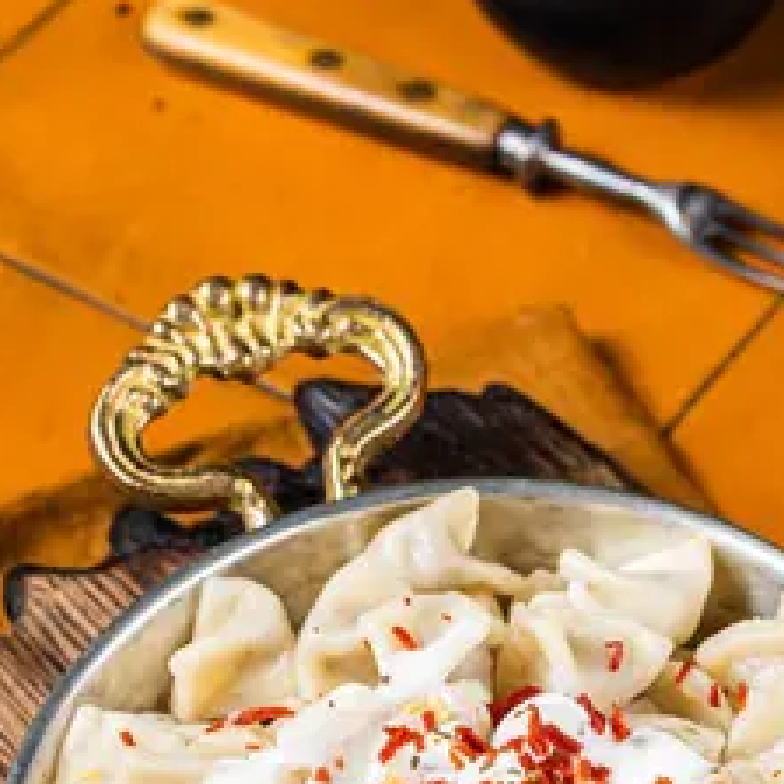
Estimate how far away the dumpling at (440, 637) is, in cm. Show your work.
Edge pixels: (361, 629), (501, 629)
Real span ≈ 2.5 cm
Span in the image = 501 - 361 = 140 px
Focal length ≈ 3730 px
Distance from the camera = focal length × real span / span in the image = 3730 × 2.5 / 140 = 66.6 cm
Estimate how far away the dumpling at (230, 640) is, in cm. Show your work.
Edge pixels: (219, 577), (218, 719)
Real span ≈ 2.6 cm
Span in the image = √((219 - 218)² + (719 - 577)²) = 142 px
Distance from the camera = focal length × real span / span in the image = 3730 × 2.6 / 142 = 68.3 cm
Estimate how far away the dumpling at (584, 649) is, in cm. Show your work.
Edge pixels: (501, 640), (668, 662)
Real span ≈ 3.1 cm
Span in the image = √((668 - 501)² + (662 - 640)²) = 168 px
Distance from the camera = focal length × real span / span in the image = 3730 × 3.1 / 168 = 68.8 cm
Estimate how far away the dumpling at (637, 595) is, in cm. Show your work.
Edge pixels: (558, 577), (714, 577)
Real span ≈ 2.9 cm
Span in the image = 714 - 558 = 156 px
Distance from the camera = focal length × real span / span in the image = 3730 × 2.9 / 156 = 69.3 cm
